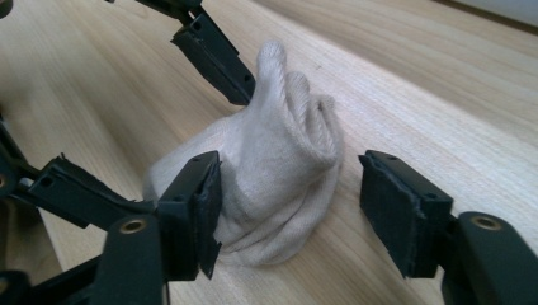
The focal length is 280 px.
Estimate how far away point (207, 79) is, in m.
0.124
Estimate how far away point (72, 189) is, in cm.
8.6
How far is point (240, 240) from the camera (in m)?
0.085
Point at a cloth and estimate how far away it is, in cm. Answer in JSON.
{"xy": [277, 141], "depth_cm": 7.4}
